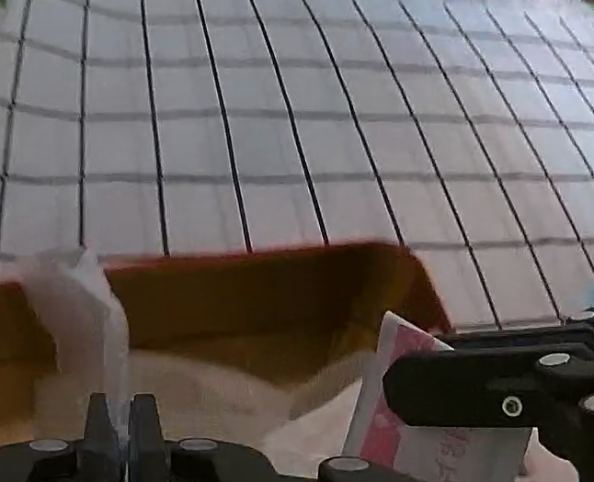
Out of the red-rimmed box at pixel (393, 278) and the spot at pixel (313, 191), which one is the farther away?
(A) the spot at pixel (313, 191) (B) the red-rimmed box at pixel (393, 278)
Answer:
(A)
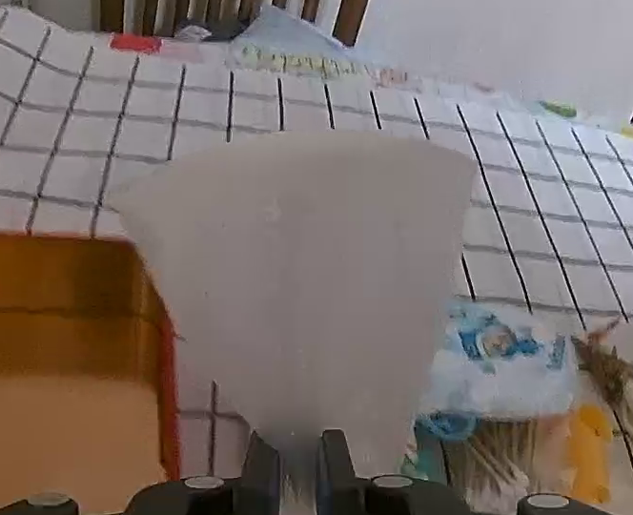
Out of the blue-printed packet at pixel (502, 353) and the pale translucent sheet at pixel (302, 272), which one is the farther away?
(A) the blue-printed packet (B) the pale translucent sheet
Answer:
(A)
